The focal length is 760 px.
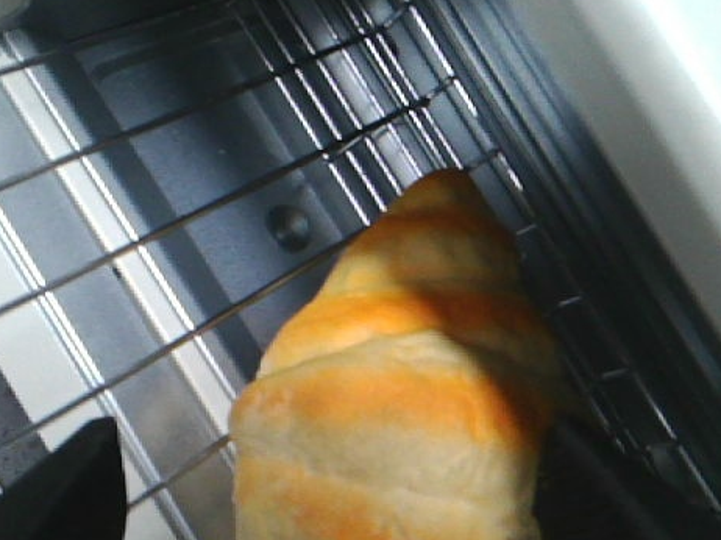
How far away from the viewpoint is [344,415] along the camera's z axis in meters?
0.135

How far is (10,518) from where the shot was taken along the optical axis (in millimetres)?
84

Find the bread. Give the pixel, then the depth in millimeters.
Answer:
(404, 437), 130 millimeters

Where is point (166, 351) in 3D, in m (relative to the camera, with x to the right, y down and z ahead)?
(-0.050, 0.021, 0.195)

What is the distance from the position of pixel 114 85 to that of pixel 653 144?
0.173 m

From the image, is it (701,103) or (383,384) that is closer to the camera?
(701,103)

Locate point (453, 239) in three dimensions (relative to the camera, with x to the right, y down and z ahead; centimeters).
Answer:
(1.8, -0.6, 14.9)

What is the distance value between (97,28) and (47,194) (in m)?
0.055

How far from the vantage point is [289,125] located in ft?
0.820

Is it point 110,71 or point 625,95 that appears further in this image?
point 110,71

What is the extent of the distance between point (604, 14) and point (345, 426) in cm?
8.4

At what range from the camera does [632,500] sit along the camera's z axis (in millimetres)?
87

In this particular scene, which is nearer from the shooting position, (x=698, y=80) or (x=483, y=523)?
(x=698, y=80)

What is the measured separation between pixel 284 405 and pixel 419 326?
2.9 cm

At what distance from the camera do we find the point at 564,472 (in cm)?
10.4

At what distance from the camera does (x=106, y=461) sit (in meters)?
0.099

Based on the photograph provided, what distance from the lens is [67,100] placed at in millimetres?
202

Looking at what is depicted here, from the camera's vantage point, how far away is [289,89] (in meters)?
0.254
